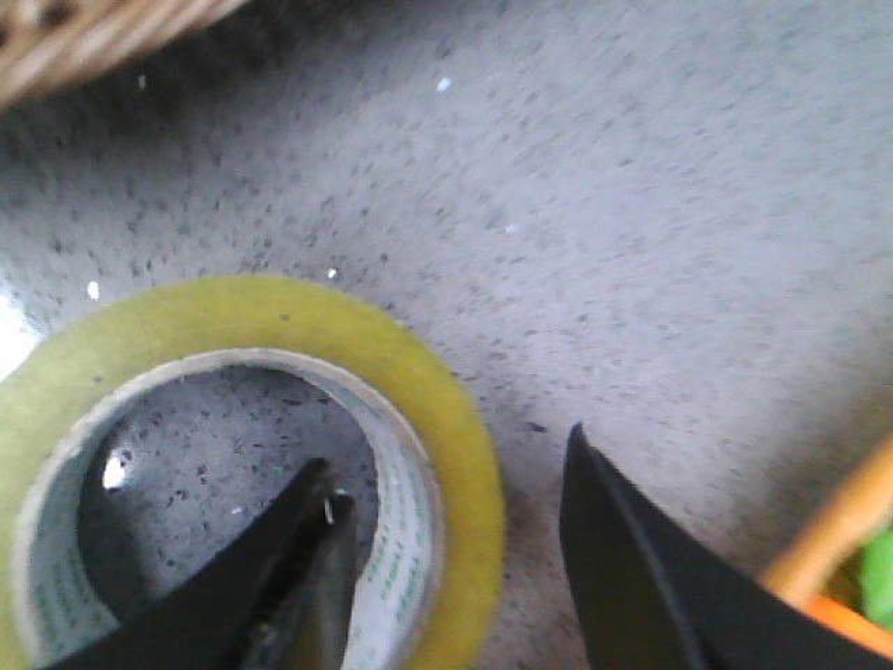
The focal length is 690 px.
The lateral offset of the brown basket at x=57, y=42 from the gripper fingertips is 6.4 centimetres to the left.
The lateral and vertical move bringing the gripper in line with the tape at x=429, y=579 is 0.6 centimetres to the left and 3.5 centimetres down.
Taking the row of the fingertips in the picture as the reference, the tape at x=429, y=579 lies below it.
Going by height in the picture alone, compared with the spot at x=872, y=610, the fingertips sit higher.
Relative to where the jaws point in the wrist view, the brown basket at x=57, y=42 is 7.3 centimetres up.
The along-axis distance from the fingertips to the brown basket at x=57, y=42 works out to 1.9 centimetres.
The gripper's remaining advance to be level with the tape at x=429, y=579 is 2.2 centimetres.
